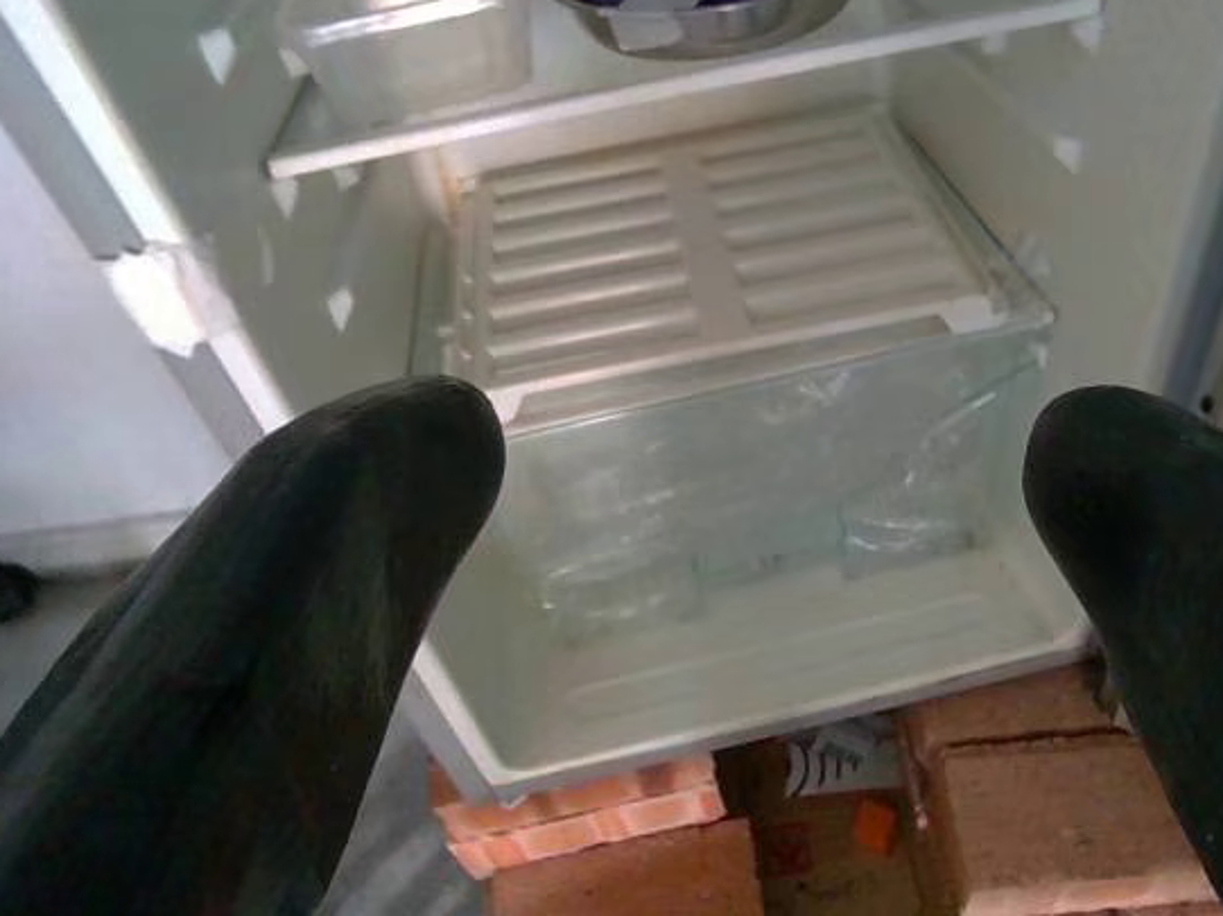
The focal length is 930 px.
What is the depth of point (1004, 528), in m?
0.639
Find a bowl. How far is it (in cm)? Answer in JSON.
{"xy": [753, 23], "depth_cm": 39.2}
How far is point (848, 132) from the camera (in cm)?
63.6
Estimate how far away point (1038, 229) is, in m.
0.506
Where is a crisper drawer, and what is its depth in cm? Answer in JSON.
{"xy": [753, 349], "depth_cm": 49.5}
